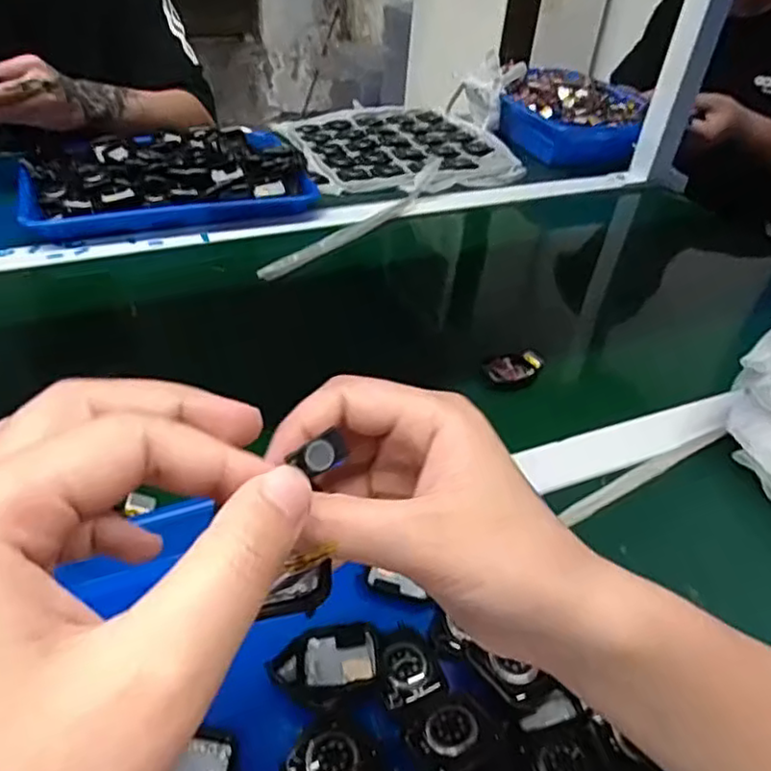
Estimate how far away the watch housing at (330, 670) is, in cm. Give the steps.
Opposite edges: (268, 666), (379, 666)
Real size ≈ 5.6 cm
Size in the image = 379 - 268 = 111 px
Focal length ≈ 660 px
Distance = focal length * real size / size in the image = 660 * 5.6 / 111 = 33.3 cm
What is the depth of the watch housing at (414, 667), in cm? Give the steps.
Opposite edges: (411, 633), (410, 705)
Real size ≈ 3.7 cm
Size in the image = sqrt((411 - 410)^2 + (705 - 633)^2) = 72 px
Distance = focal length * real size / size in the image = 660 * 3.7 / 72 = 33.9 cm
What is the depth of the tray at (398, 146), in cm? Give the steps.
Opposite edges: (272, 127), (524, 173)
Real size ≈ 37.0 cm
Size in the image = sqrt((524 - 272)^2 + (173 - 127)^2) = 256 px
Distance = focal length * real size / size in the image = 660 * 37.0 / 256 = 95.4 cm
